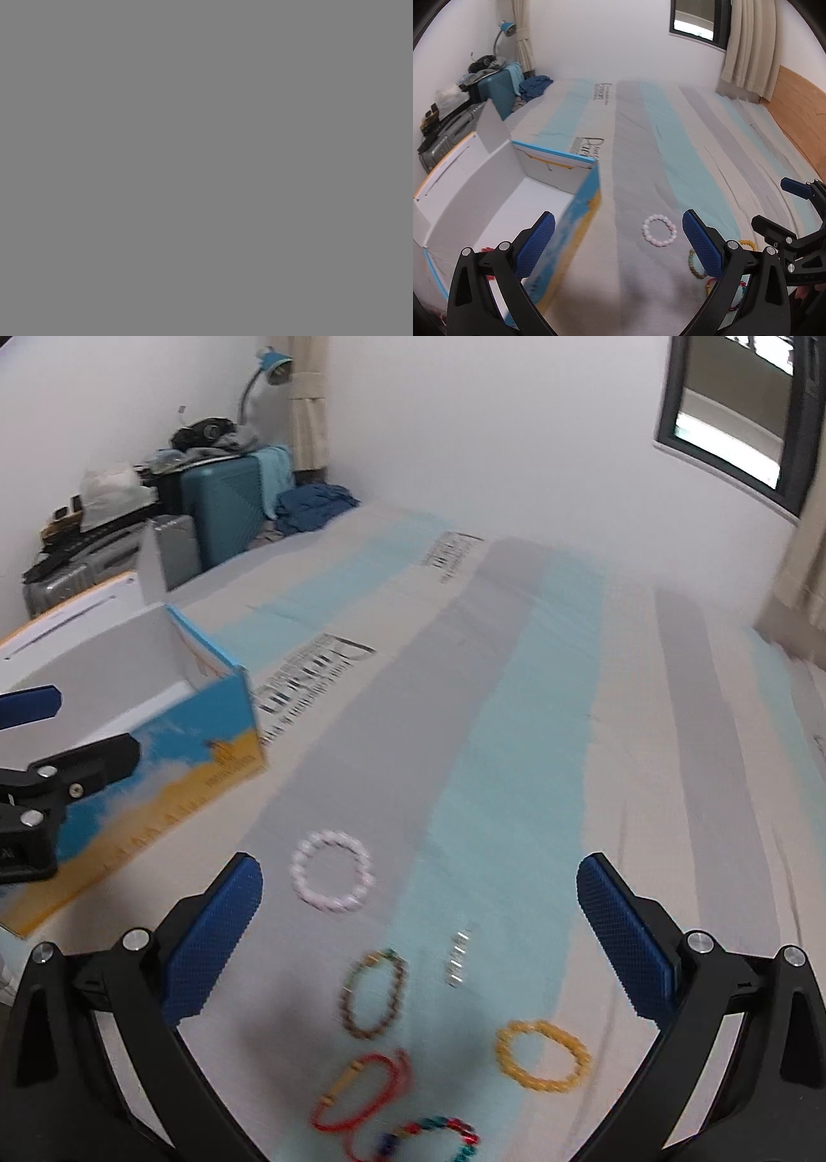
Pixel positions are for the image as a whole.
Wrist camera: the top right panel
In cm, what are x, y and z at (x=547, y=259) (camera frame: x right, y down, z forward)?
(-8.6, 10.8, 15.7)

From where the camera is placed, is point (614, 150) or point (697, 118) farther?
point (697, 118)

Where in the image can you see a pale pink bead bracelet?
(659, 231)

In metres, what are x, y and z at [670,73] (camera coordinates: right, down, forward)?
(0.378, -0.691, 0.956)

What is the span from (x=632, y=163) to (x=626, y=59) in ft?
2.80

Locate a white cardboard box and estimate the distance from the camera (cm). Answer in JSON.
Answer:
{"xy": [498, 181], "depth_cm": 28.8}

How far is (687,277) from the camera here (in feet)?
0.72

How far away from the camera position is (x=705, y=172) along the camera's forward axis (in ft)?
1.40

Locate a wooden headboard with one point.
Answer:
(800, 114)

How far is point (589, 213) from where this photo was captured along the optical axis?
27.4 cm

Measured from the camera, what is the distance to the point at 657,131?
58.6 cm

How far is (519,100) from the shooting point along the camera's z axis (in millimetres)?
790

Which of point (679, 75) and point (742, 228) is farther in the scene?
point (679, 75)

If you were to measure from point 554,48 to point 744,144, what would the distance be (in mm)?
1284

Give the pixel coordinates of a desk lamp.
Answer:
(504,28)

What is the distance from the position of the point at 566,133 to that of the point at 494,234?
420 mm

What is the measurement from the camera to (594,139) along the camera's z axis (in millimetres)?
523

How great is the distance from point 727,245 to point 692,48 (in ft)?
4.13

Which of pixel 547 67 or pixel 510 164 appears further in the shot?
pixel 547 67

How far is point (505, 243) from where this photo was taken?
2.48 inches

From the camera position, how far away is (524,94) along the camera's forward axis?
2.623 ft
